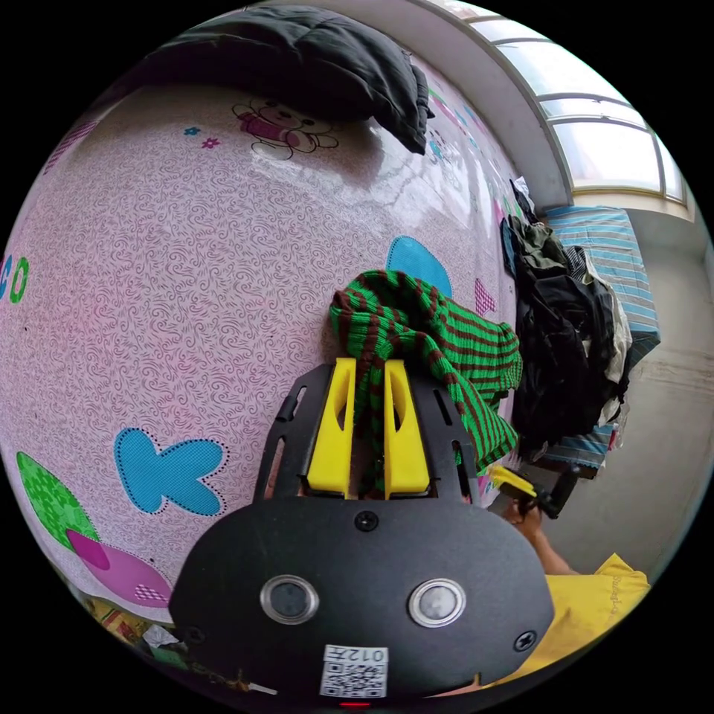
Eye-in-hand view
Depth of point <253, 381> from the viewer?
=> 15.6 cm.
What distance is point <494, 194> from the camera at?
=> 49.9 cm.
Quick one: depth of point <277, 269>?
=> 15.8 cm.
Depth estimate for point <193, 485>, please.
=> 12.5 cm.
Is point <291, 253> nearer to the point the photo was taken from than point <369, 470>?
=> Yes.
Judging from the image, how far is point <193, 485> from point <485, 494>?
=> 83.7 cm.
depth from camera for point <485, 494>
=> 57.9 cm.
